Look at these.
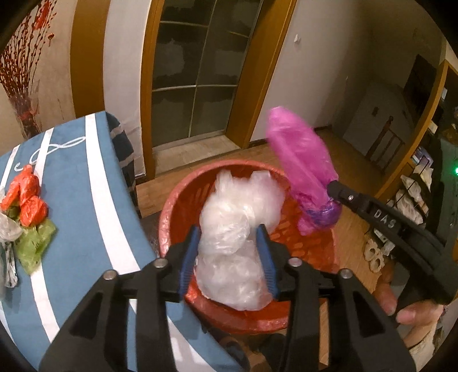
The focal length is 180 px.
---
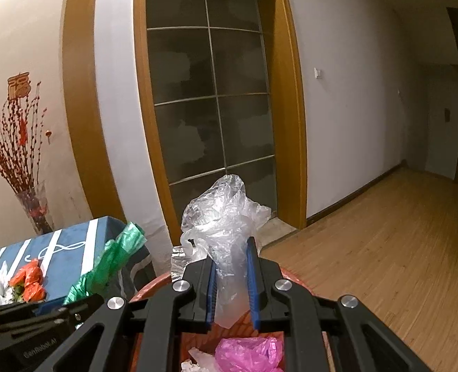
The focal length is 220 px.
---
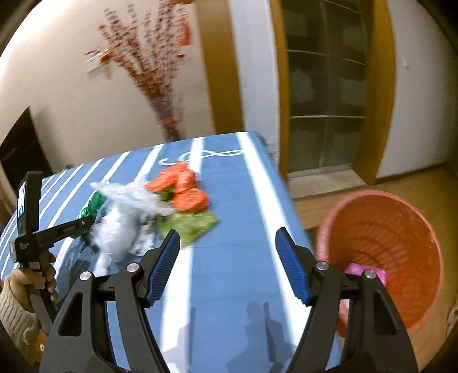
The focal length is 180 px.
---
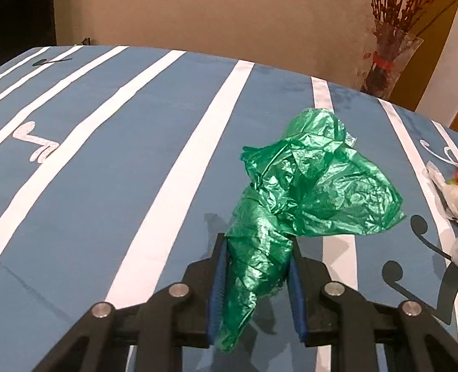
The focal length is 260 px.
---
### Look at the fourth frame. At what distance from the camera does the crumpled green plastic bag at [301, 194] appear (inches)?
4.5 inches.

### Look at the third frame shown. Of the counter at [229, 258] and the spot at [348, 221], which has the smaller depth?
The counter at [229, 258].

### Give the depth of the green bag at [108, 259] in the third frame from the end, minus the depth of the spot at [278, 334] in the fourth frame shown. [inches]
0.8 inches.

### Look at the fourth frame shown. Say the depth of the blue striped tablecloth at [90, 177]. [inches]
8.0 inches.

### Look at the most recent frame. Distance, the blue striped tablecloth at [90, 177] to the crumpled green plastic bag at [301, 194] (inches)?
7.0 inches.

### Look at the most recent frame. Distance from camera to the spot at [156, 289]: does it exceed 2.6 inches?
Yes.

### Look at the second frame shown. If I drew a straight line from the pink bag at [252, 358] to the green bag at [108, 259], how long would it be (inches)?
12.3 inches.

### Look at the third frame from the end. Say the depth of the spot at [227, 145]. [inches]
58.7 inches.

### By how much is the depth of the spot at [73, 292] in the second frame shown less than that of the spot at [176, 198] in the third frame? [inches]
5.5 inches.

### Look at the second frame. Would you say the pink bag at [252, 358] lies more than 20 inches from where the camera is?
No.

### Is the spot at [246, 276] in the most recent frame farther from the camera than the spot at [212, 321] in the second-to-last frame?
No.

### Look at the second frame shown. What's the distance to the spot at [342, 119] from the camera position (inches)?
63.6 inches.

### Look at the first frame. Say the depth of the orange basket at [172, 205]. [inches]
8.8 inches.

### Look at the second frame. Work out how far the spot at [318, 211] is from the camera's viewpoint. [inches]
68.3 inches.

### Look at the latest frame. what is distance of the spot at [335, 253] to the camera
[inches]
6.9 inches.

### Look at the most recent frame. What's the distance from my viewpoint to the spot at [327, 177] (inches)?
4.3 inches.

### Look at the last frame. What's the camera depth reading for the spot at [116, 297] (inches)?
5.5 inches.

